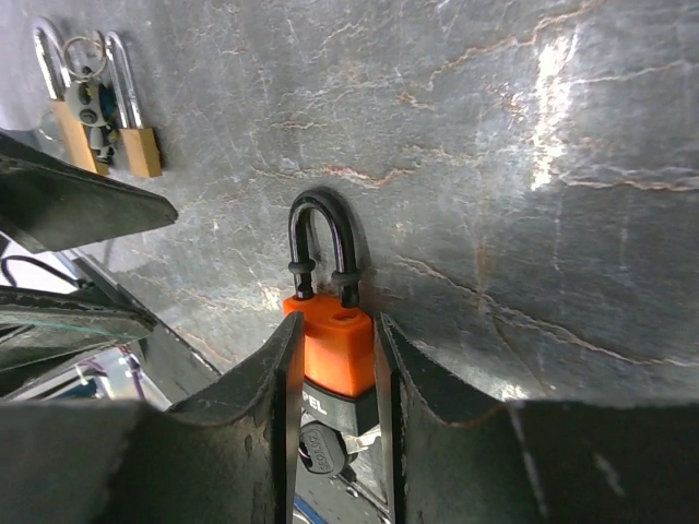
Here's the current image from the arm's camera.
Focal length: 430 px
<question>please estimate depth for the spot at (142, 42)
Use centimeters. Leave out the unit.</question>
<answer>20.4</answer>
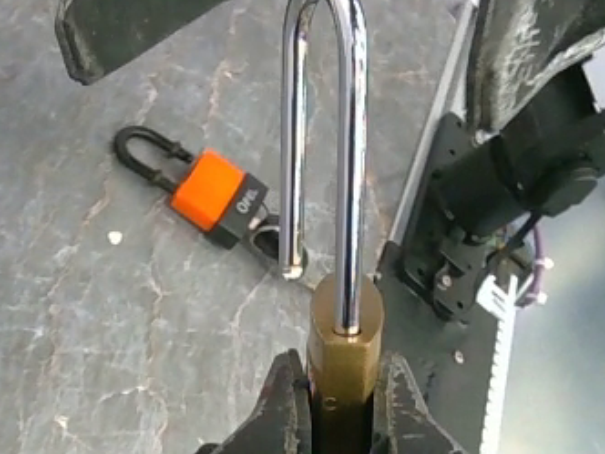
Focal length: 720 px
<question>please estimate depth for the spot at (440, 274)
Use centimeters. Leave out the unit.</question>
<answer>49.4</answer>
